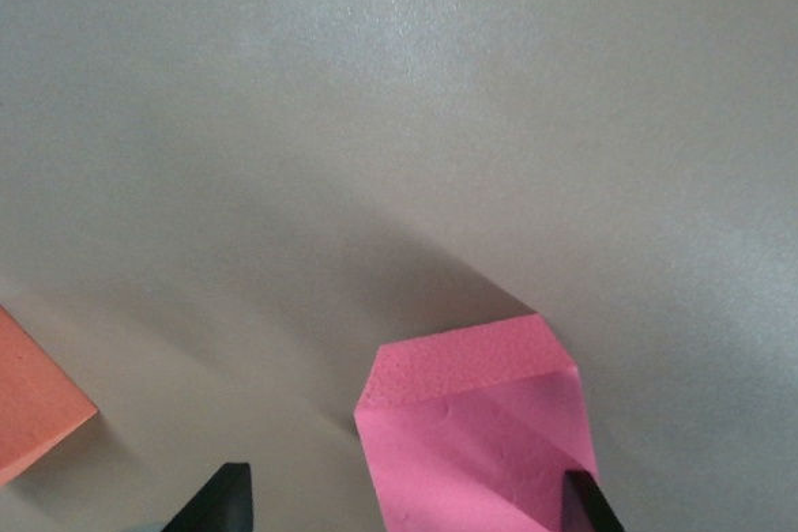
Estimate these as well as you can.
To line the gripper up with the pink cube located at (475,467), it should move 0.8 in to the right and 0.7 in up.
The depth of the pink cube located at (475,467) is 5.7 in.
